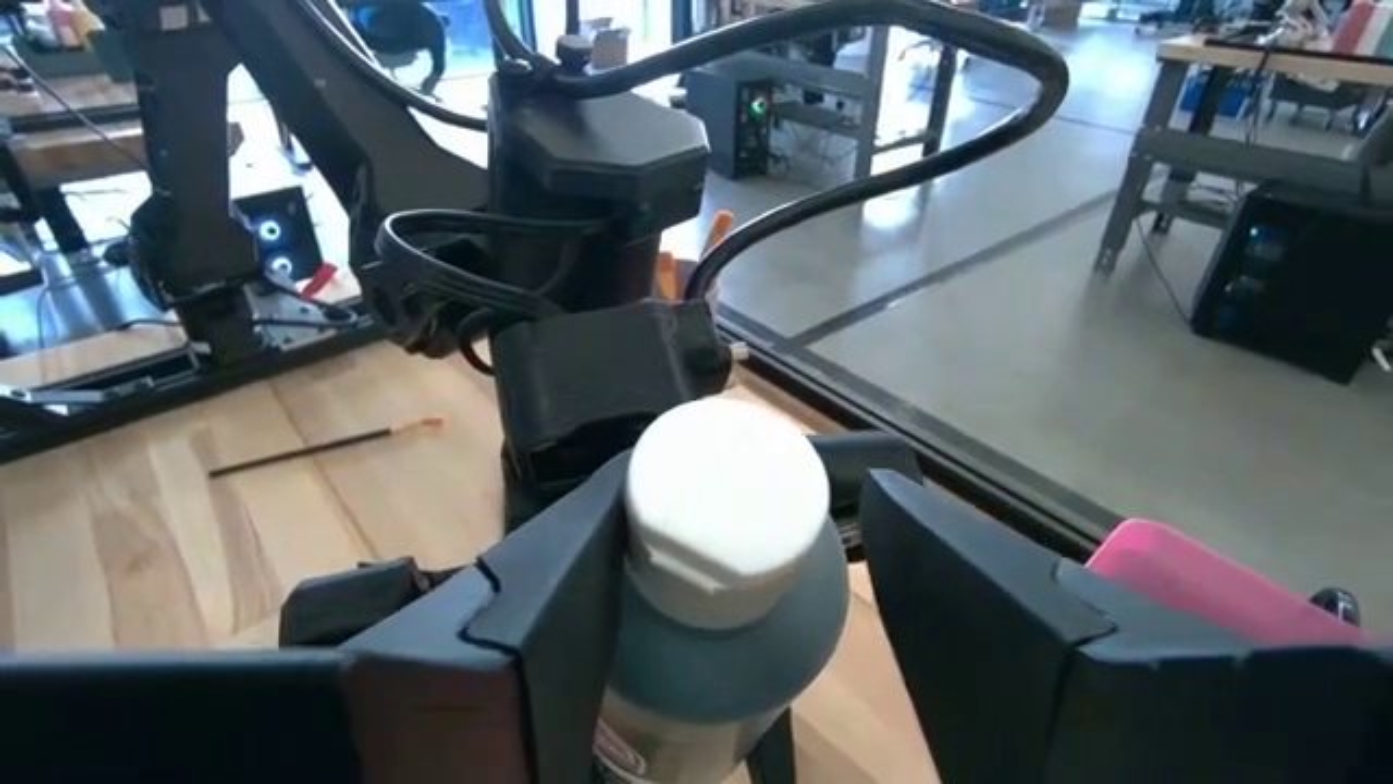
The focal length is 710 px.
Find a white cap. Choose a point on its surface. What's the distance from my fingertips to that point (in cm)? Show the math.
Where the fingertips would meet: at (761, 506), depth ≈ 10.9 cm
White cap: at (728, 497), depth ≈ 9.0 cm
Forward = object depth - fingertip depth = 9.0 - 10.9 = -1.9 cm
Right of the fingertips ≈ -0.6 cm
Down from the fingertips ≈ -0.4 cm
Distance = √(forward² + right² + down²) = √((-1.9)² + (-0.6)² + (-0.4)²) = 2.0 cm
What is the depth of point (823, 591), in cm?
10.8
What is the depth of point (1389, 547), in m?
1.58
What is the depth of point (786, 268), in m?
2.82
